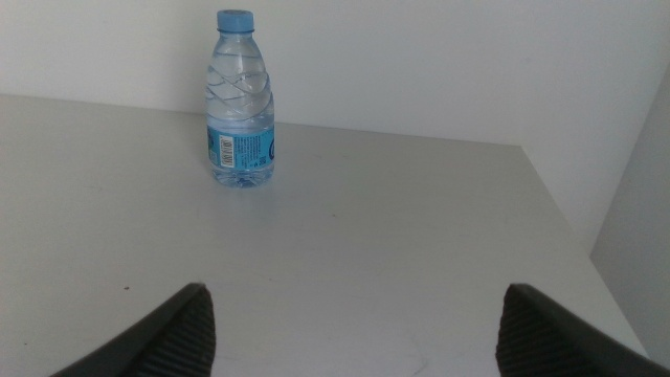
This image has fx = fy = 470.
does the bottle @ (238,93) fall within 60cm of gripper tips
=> Yes.
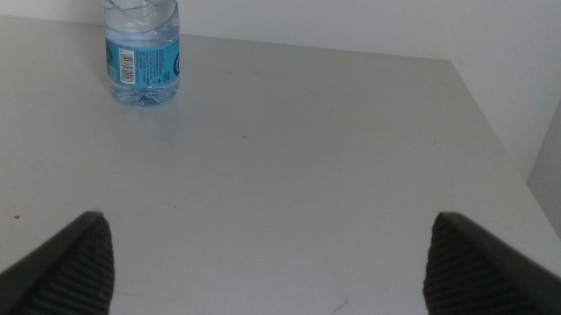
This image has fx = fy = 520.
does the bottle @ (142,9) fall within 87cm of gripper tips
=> Yes.
